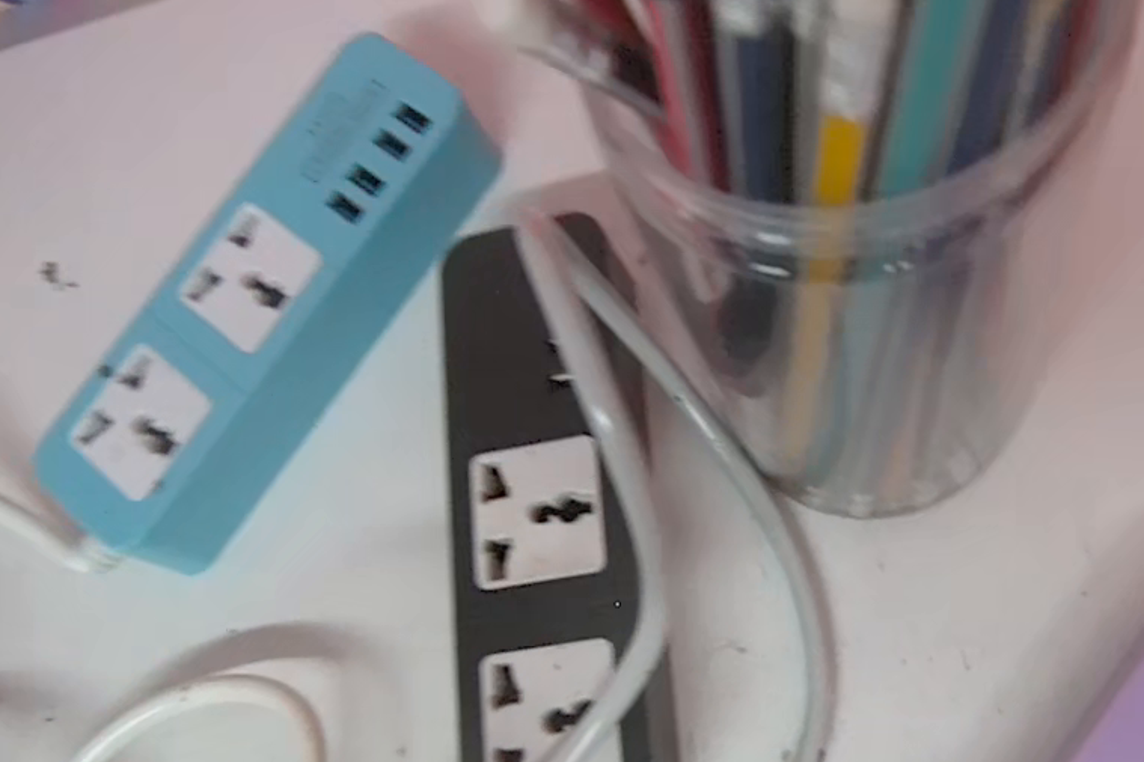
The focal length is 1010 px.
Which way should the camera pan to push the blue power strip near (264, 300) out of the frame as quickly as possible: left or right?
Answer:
right
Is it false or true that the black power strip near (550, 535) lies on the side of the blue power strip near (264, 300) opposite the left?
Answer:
true
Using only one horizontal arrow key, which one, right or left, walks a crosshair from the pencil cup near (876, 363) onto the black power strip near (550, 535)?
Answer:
left
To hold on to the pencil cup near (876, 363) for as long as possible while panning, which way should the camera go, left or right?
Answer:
right
